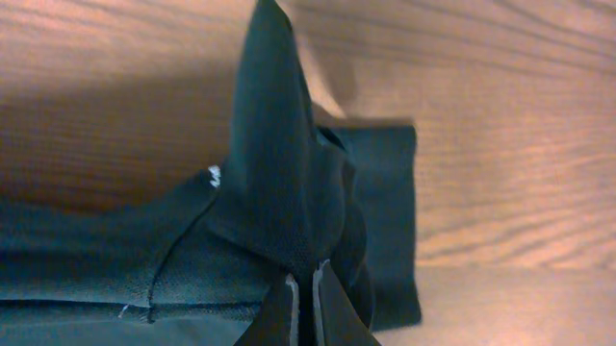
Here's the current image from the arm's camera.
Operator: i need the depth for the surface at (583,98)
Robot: ~30.0 centimetres
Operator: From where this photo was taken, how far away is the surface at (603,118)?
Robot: ~30.4 centimetres
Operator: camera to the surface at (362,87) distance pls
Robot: ~27.8 centimetres
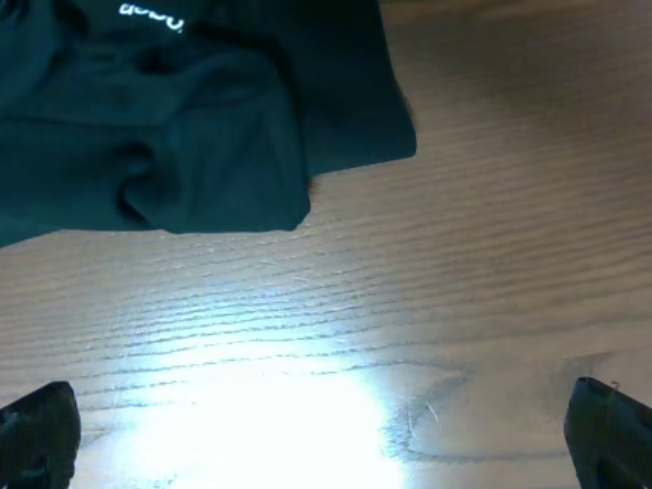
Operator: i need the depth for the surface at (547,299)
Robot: ~26.0 centimetres
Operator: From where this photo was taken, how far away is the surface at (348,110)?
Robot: ~23.5 centimetres
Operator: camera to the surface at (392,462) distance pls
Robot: ~26.9 centimetres
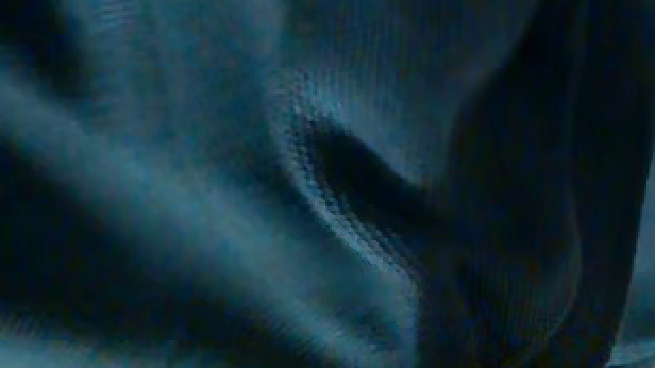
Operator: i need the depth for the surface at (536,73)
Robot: ~12.3 centimetres
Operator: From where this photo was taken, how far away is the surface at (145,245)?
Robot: ~18.9 centimetres
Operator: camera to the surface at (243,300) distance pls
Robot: ~20.2 centimetres
